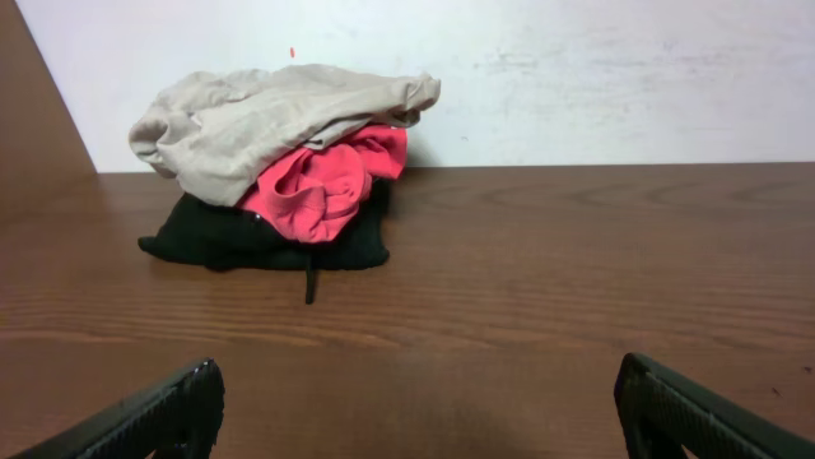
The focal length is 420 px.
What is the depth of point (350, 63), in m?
0.553
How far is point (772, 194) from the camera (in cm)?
50.7
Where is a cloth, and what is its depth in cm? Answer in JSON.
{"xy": [312, 189], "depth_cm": 34.6}
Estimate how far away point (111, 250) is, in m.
0.461
